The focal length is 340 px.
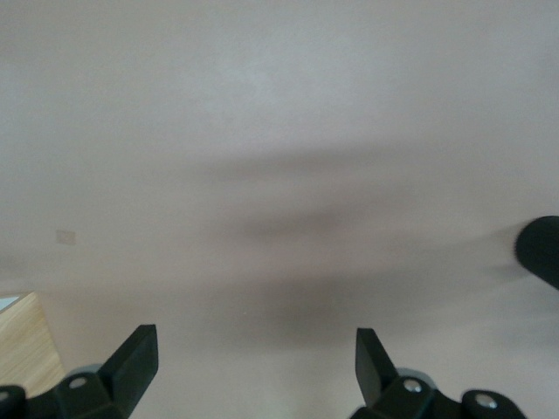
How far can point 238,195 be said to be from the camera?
49.9cm

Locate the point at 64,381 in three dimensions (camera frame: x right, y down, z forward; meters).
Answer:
(-0.070, 0.055, 0.108)

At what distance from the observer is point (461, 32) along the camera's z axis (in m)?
0.437

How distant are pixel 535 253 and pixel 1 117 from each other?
78.0cm

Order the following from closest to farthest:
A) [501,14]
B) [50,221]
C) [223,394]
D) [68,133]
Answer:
[501,14]
[68,133]
[50,221]
[223,394]

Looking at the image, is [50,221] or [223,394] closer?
[50,221]

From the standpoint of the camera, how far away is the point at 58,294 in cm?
54.7

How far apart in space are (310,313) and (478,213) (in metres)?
0.302

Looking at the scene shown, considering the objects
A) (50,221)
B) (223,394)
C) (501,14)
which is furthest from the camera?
(223,394)

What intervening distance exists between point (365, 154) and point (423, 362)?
1.238ft

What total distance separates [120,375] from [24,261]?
21.57 inches

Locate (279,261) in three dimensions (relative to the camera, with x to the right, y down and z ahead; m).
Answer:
(-0.004, 0.079, 0.528)

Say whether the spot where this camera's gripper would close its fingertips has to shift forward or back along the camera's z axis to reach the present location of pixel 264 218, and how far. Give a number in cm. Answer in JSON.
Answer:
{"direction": "forward", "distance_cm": 34.5}

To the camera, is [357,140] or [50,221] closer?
[357,140]

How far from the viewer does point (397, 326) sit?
558mm

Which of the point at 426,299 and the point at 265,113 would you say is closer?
the point at 265,113

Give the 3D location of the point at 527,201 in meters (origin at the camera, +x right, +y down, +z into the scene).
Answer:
(0.367, -0.015, 0.498)

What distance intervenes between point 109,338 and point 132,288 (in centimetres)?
10.8

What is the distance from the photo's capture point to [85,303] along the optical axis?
0.551 meters

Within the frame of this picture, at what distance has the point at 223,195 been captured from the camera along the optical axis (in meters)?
0.500

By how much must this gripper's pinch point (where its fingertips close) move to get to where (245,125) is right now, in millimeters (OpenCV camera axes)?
(-39, -179, 308)

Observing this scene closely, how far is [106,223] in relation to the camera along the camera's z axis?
0.513 m

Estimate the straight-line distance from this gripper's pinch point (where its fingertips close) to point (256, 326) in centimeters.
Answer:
41.8

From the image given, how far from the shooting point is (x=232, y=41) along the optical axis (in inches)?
17.40

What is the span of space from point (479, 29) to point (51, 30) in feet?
1.836

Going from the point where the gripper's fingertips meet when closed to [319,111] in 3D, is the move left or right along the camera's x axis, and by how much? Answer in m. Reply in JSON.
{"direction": "right", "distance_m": 0.062}

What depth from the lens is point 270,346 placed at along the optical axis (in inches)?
22.48
